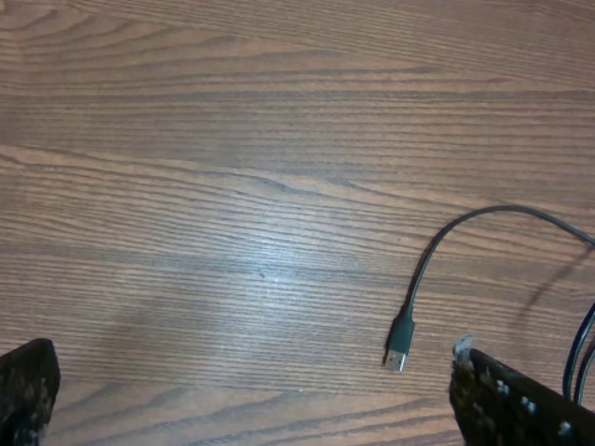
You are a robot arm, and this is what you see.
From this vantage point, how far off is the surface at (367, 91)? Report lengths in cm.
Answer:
35.7 cm
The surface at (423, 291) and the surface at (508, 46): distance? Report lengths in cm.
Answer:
25.8 cm
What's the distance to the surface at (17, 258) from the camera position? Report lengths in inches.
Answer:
10.3 in
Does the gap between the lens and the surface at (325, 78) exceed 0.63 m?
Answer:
no
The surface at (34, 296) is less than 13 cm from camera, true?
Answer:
no
